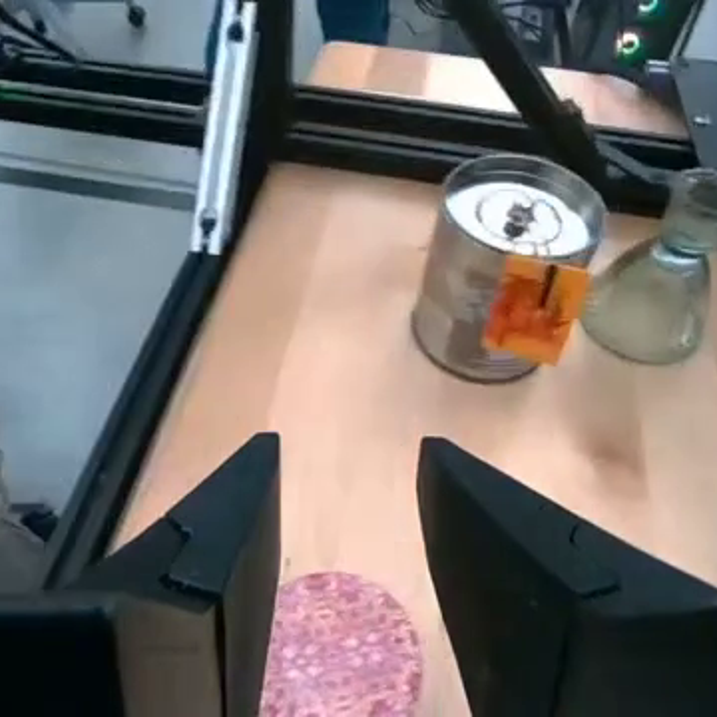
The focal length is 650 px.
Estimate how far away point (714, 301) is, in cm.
38.7
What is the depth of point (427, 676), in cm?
25.6
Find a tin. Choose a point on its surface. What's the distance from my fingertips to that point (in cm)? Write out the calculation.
Where the fingertips would meet: pixel (360, 468), depth ≈ 10.9 cm
Tin: pixel (522, 208), depth ≈ 29.8 cm
Forward = object depth - fingertip depth = 29.8 - 10.9 = 18.9 cm
Right of the fingertips ≈ 9.3 cm
Down from the fingertips ≈ -8.8 cm
Straight-line distance = √(forward² + right² + down²) = √(18.9² + 9.3² + (-8.8)²) = 22.8 cm
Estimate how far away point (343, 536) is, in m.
0.29
